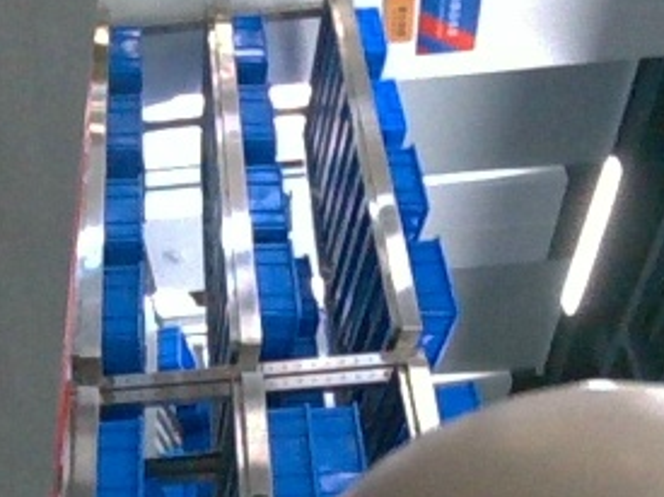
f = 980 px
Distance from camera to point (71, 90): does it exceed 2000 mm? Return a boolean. False
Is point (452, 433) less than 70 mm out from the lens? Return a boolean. False
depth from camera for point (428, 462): 85 mm.
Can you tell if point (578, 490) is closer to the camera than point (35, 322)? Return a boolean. True
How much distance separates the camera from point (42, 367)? 715 mm.
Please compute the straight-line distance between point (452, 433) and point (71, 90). 876 mm.
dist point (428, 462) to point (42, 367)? 674 mm.
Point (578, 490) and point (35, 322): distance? 665 mm.
